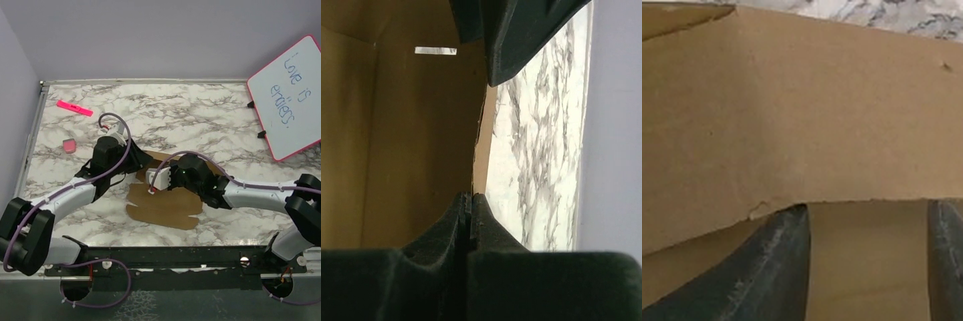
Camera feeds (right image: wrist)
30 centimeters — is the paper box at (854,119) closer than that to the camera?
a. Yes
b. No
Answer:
a
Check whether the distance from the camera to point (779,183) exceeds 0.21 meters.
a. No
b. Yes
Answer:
a
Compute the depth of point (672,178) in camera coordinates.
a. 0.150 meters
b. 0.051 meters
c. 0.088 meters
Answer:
a
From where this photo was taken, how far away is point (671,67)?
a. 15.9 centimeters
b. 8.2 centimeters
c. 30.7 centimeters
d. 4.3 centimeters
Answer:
a
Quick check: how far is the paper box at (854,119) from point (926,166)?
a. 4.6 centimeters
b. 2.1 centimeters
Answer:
b
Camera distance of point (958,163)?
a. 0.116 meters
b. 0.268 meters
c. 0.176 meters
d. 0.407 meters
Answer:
c
